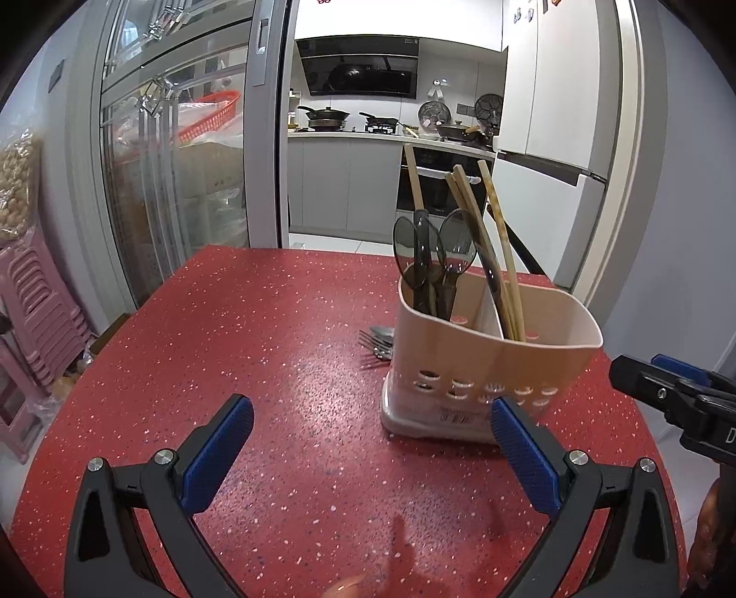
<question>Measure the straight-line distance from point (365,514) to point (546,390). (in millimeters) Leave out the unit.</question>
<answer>163</answer>
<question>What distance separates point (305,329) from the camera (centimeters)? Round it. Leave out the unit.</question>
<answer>34</answer>
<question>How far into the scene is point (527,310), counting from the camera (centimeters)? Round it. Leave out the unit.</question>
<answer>22</answer>
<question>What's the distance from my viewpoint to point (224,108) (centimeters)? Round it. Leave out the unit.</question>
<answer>53</answer>
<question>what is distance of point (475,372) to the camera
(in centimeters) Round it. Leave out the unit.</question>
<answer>17</answer>
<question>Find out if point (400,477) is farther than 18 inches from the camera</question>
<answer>Nope.</answer>
